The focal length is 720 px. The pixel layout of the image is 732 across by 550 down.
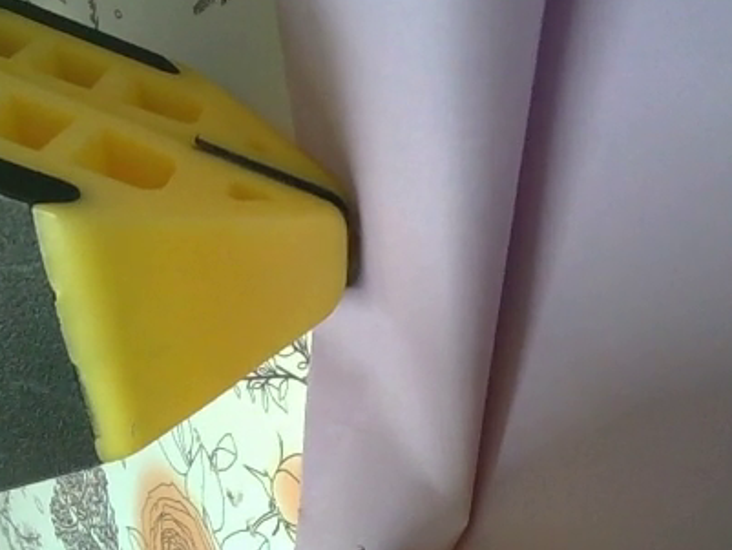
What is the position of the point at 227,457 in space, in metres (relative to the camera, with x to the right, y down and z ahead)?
(-0.027, 0.035, 0.135)

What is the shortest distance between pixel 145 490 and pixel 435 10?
0.436ft

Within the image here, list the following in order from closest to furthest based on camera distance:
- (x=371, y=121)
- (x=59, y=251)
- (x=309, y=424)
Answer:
(x=59, y=251) → (x=371, y=121) → (x=309, y=424)

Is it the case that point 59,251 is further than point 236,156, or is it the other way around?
point 236,156

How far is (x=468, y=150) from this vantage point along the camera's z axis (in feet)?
0.263

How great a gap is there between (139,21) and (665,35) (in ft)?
0.357

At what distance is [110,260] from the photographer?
0.072 m

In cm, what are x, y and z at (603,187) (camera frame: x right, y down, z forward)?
(2.4, -0.9, 7.4)

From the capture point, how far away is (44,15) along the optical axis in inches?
4.14

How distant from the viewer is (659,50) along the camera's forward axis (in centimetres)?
6.8

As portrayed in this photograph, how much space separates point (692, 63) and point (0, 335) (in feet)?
0.243

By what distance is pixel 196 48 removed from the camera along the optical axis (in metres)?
0.129

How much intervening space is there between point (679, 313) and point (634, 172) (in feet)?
0.047

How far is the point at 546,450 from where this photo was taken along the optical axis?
0.265ft

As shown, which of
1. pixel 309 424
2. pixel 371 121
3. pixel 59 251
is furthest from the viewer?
pixel 309 424

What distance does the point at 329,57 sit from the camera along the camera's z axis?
96 millimetres

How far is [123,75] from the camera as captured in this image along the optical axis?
0.325ft

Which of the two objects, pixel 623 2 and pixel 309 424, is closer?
pixel 623 2

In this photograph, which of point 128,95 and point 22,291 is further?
point 128,95

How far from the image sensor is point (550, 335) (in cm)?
7.9

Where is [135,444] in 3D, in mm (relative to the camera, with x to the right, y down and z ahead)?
(-28, 21, 85)

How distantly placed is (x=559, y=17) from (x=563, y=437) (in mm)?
45
